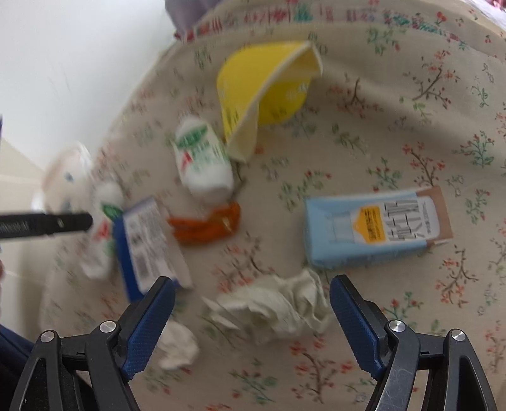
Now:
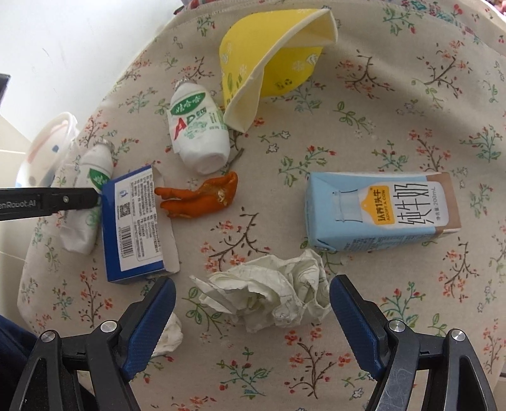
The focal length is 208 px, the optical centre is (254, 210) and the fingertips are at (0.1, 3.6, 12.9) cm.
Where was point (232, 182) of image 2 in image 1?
[235, 211]
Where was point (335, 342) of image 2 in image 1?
[337, 351]
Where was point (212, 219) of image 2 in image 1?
[220, 245]
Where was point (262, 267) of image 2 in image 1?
[262, 288]
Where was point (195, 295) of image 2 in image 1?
[207, 313]
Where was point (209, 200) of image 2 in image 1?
[217, 228]
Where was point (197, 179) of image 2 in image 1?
[205, 207]
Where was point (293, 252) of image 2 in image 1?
[294, 271]
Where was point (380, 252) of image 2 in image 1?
[376, 267]
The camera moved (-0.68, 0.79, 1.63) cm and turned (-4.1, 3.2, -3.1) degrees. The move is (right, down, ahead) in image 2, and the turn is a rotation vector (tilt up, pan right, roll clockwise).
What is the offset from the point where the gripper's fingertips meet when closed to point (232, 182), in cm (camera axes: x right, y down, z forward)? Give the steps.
Same point in image 1: (235, 211)
Lens distortion: small
Without the rotation = (235, 211) rotated by (4.1, -3.2, 3.1) degrees = (224, 195)
Parallax in y = 195 - 182 = 13 px
Pixels from centre = 195 - 210 = -15 px
Depth = (focal length * move down - pixels from centre * move ahead) / parallax = (208 * 0.79 - (-15) * 1.63) / 13 = (164.32 - (-24.45)) / 13 = 188.77 / 13 = 14.5 cm
Right of the camera = (x - centre x) * depth / focal length = (232 - 254) * 14.5 / 208 = -1.5 cm
Down from the camera = (y - centre y) * depth / focal length = (182 - 210) * 14.5 / 208 = -2.0 cm
Offset = (right, down, depth) - fingertips = (-1.5, -2.0, 14.5) - (0.1, 3.6, 12.9) = (-1.6, -5.6, 1.6) cm
Would closing now pinch that exact spot? no
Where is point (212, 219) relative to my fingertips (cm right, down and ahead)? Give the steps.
Same point in image 1: (220, 245)
Lens distortion: small
Without the rotation = (220, 245) rotated by (4.1, -3.2, 3.1) degrees = (207, 228)
Parallax in y = 228 - 219 = 9 px, too small to triangulate
Estimated depth ~ 15.4 cm
Right of the camera = (x - centre x) * depth / focal length = (212 - 254) * 15.4 / 208 = -3.1 cm
Down from the camera = (y - centre y) * depth / focal length = (219 - 210) * 15.4 / 208 = 0.7 cm
Offset = (right, down, depth) - fingertips = (-3.1, 0.7, 15.4) - (0.1, 3.6, 12.9) = (-3.2, -2.9, 2.5) cm
Would closing now pinch that exact spot? no
